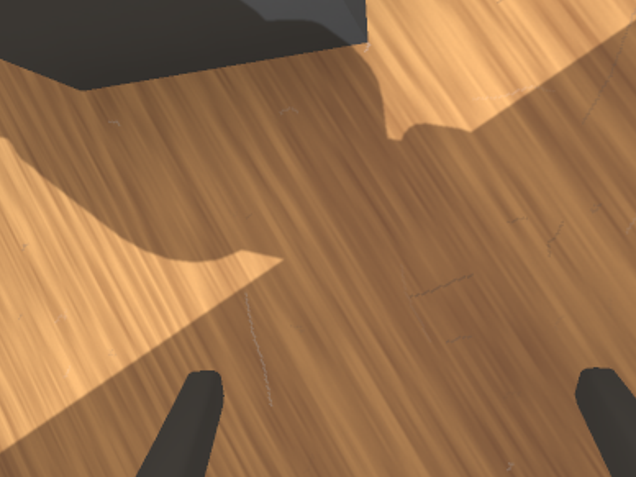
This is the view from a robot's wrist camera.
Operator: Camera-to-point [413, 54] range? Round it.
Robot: about 0.13 metres
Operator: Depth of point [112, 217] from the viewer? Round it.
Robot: about 0.16 metres
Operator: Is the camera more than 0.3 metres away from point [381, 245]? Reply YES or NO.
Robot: NO
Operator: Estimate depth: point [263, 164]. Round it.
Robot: about 0.14 metres
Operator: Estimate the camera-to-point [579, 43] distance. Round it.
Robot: about 0.12 metres
